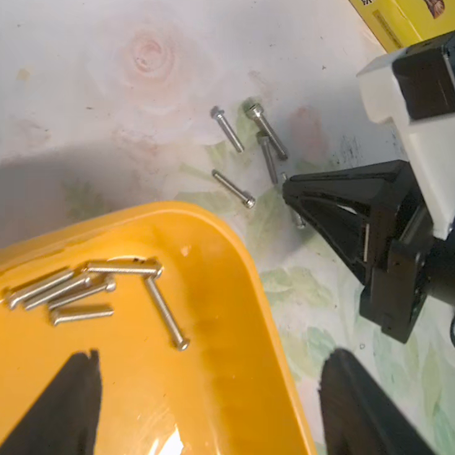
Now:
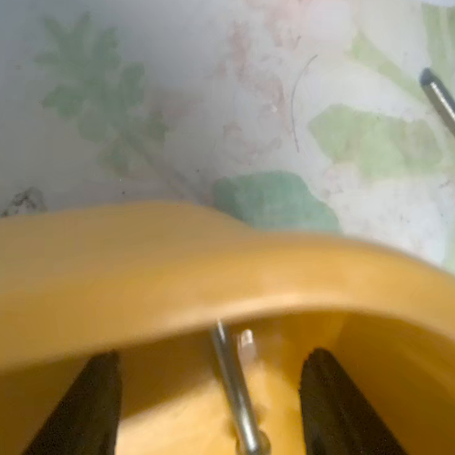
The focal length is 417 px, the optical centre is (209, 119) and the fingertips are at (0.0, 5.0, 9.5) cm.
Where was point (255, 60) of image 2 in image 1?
[143, 182]
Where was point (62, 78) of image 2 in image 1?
[73, 205]
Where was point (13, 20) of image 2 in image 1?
[52, 187]
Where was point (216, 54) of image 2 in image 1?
[128, 182]
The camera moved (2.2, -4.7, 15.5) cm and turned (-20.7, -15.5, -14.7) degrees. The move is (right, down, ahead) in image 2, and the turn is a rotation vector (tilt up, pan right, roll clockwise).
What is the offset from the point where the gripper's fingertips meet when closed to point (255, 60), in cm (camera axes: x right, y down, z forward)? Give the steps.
Match in image 1: (143, 182)
Lens distortion: small, but non-square pixels can throw off triangulation
Depth ~ 10.2 cm
Right of the camera = (x - centre x) * depth / focal length = (255 - 209) * 10.2 / 417 = 1.1 cm
Down from the camera = (y - centre y) * depth / focal length = (60 - 119) * 10.2 / 417 = -1.4 cm
Offset = (right, down, depth) - fingertips = (1.1, -1.4, 10.2) - (0.0, 5.0, 9.5) = (1.1, -6.4, 0.7) cm
Between the fingers? no
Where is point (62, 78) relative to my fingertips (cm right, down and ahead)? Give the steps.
Match in image 1: (73, 205)
Lens distortion: small
With the camera's turn undone = (73, 205) rotated by (20.7, 15.5, 14.7) degrees = (193, 31)
Parallax in x = 193 - 62 = 131 px
Pixels from centre = 193 - 209 = -16 px
Depth = (focal length * move right - pixels from centre * move ahead) / parallax = (417 * 2.2 - (-16) * 15.5) / 131 = (917.4 - (-248)) / 131 = 1165.4 / 131 = 8.9 cm
Right of the camera = (x - centre x) * depth / focal length = (62 - 209) * 8.9 / 417 = -3.1 cm
Down from the camera = (y - centre y) * depth / focal length = (78 - 119) * 8.9 / 417 = -0.9 cm
Offset = (right, down, depth) - fingertips = (-3.1, -0.9, 8.9) - (0.0, 5.0, 9.5) = (-3.1, -5.9, -0.6) cm
Between the fingers? no
